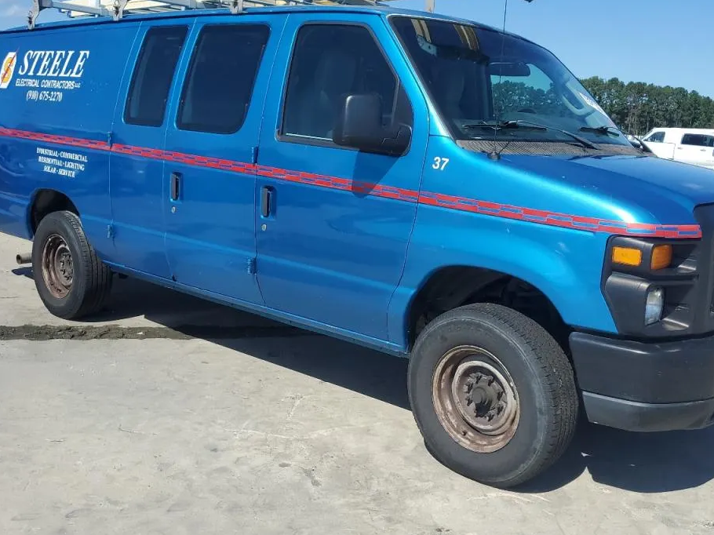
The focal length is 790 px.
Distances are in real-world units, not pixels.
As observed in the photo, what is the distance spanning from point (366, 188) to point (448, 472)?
150cm

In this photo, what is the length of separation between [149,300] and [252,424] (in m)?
3.01

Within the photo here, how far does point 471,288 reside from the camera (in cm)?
406

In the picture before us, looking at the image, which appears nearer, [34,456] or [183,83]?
[34,456]

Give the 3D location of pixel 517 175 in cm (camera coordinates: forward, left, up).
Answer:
(357, -73, 42)

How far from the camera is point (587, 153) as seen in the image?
4.12 m

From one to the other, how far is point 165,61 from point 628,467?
381 centimetres

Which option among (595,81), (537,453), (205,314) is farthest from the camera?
(595,81)

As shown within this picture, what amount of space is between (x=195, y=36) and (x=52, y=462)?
8.99 feet

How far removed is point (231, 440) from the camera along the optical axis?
4.25m

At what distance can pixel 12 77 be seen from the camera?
6.60 meters

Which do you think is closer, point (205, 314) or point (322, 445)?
point (322, 445)

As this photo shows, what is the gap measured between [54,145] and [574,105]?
3.85 m

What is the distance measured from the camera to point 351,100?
380 cm

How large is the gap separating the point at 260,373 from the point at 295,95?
1905 mm

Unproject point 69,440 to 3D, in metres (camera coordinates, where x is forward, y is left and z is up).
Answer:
(4.19, 1.48, -0.89)

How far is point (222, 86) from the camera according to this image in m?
4.86

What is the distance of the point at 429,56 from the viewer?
4.11 metres

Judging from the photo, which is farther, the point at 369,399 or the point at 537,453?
the point at 369,399

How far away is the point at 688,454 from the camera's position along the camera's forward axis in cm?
435

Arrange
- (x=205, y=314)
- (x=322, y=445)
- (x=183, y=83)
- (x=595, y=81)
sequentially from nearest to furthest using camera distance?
(x=322, y=445)
(x=183, y=83)
(x=205, y=314)
(x=595, y=81)

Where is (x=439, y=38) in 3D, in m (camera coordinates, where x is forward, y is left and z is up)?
(4.25, -0.45, 1.24)

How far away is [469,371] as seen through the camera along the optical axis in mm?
3893
